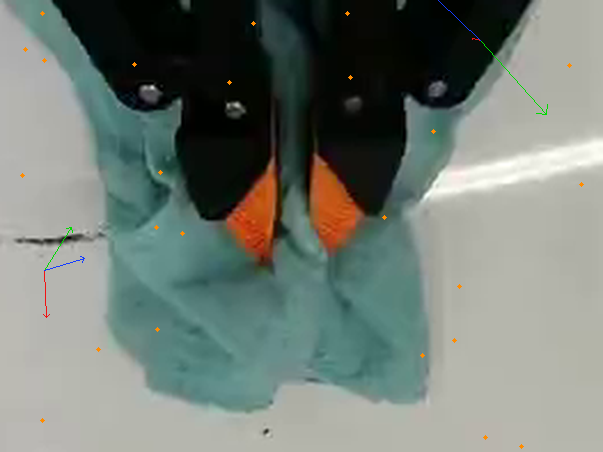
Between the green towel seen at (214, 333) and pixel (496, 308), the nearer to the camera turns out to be the green towel seen at (214, 333).
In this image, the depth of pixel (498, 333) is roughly 25.0 cm.
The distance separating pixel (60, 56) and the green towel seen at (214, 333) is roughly 10.7 cm.
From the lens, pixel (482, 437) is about 26.0 cm away.
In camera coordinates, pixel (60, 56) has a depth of 19.7 cm.
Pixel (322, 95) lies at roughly 13.6 cm from the camera.
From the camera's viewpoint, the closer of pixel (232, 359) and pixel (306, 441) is pixel (232, 359).
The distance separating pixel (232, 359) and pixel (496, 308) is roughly 13.0 cm.
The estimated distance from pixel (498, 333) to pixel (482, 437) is 5.6 cm.
